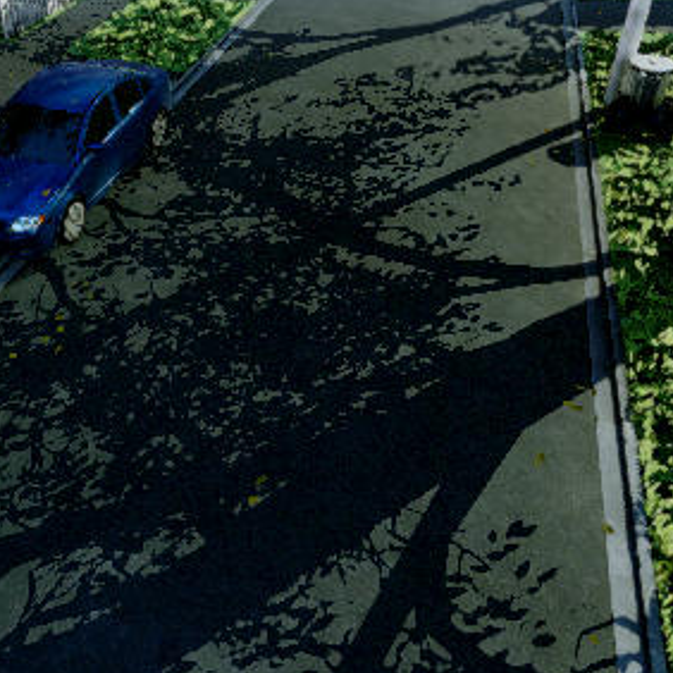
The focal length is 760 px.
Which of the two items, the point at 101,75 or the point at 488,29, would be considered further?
the point at 488,29

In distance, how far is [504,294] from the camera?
9301 mm

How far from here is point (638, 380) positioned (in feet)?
27.7

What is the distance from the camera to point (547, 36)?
52.5 ft

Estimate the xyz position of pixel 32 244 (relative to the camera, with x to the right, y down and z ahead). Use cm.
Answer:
(-366, -110, 868)

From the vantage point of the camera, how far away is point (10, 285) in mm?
8780

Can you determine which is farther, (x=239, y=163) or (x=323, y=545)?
(x=239, y=163)

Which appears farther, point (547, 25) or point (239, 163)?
point (547, 25)

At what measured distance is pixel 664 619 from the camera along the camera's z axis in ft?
21.1

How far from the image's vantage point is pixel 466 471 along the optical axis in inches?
289

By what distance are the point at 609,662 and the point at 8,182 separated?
25.0 ft

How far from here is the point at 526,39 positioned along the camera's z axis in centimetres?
1584

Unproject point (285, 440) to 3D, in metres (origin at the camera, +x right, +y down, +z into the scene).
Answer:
(-0.53, 0.91, 7.39)

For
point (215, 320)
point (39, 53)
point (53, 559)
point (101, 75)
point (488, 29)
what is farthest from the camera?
point (488, 29)

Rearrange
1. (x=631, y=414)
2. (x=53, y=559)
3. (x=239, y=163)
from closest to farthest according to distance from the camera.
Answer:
1. (x=53, y=559)
2. (x=631, y=414)
3. (x=239, y=163)

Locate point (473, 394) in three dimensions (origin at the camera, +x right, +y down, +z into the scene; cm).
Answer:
(129, 50, 805)

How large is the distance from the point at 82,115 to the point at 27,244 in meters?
2.48

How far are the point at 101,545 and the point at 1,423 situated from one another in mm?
1744

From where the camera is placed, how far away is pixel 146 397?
7.62m

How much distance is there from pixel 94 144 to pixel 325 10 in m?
9.58

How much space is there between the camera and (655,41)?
15.8 metres

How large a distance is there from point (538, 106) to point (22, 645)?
448 inches

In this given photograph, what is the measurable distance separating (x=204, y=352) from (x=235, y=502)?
6.20ft
